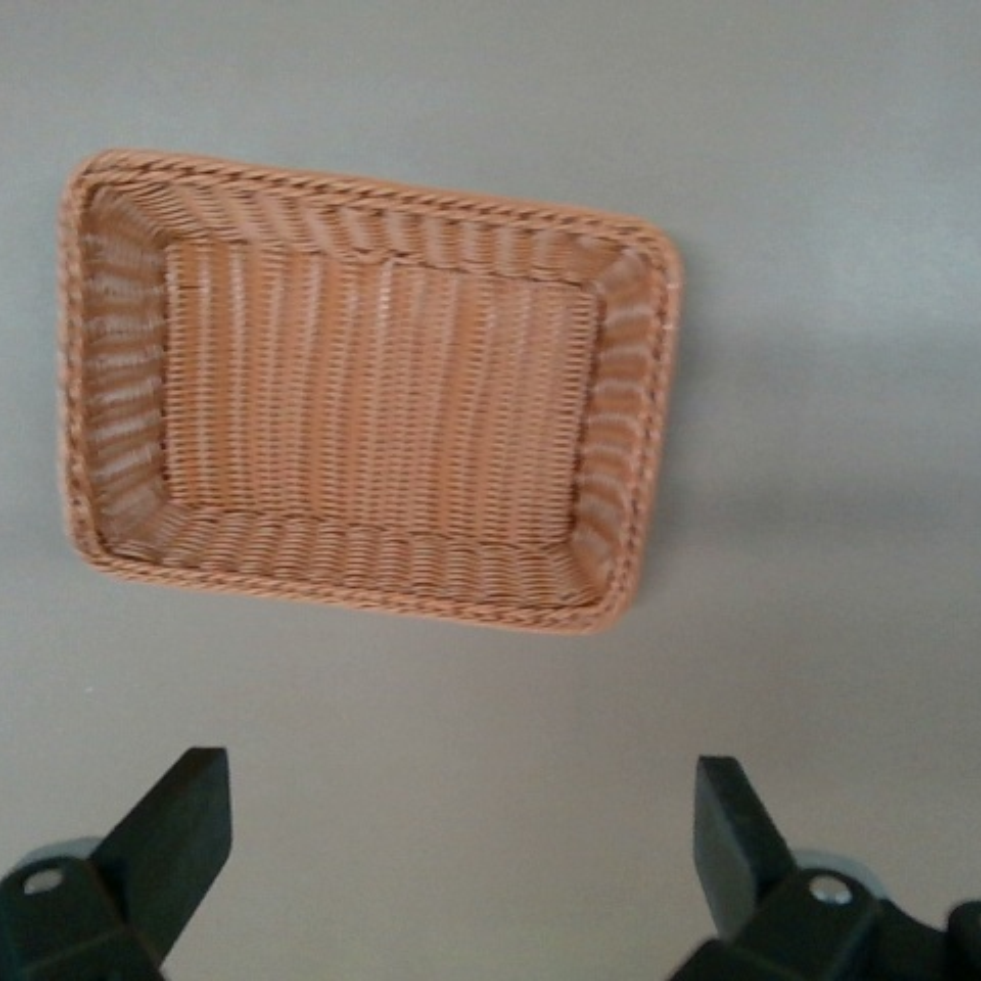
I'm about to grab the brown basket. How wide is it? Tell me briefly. Roughly 0.244 m.
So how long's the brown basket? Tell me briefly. I make the brown basket about 0.345 m.
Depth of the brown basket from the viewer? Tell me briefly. 0.511 m.
